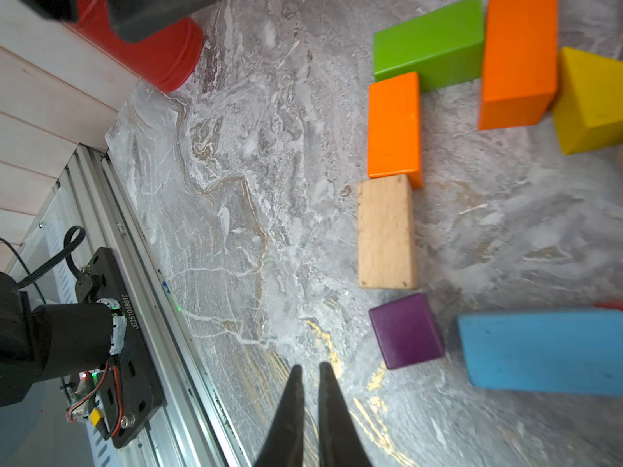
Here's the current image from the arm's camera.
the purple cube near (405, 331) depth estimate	12.9 cm
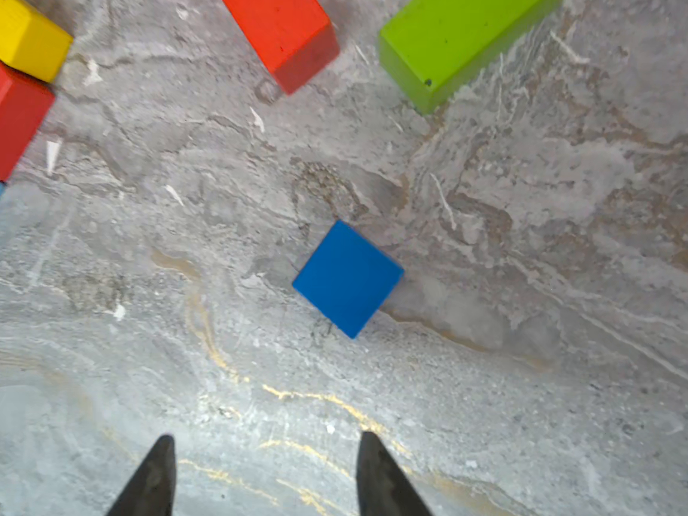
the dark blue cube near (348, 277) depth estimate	15.0 cm
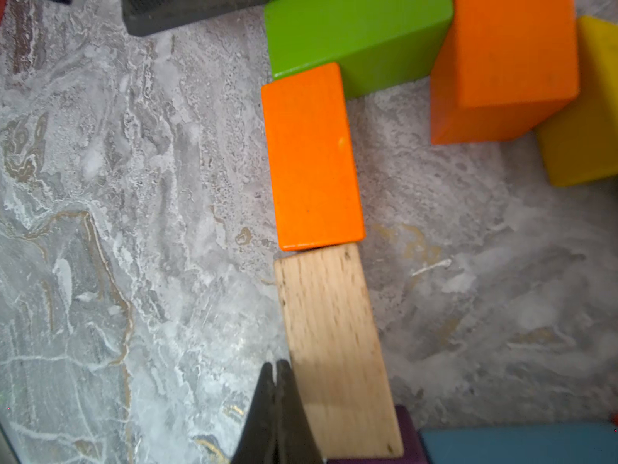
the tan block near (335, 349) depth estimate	8.3 cm
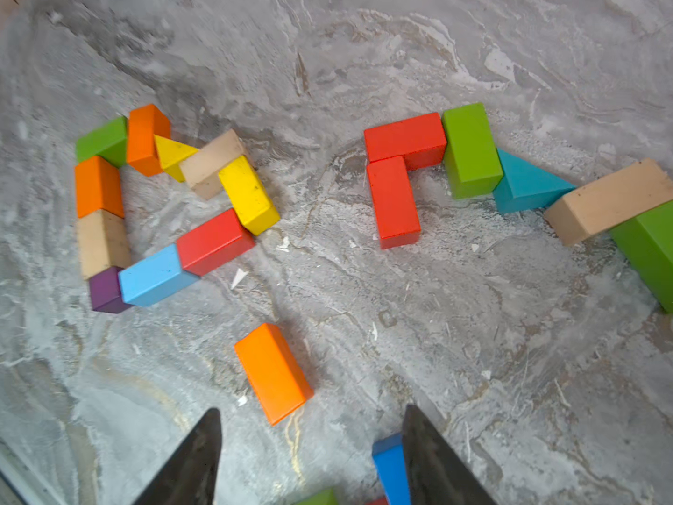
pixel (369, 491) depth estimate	22.1 cm
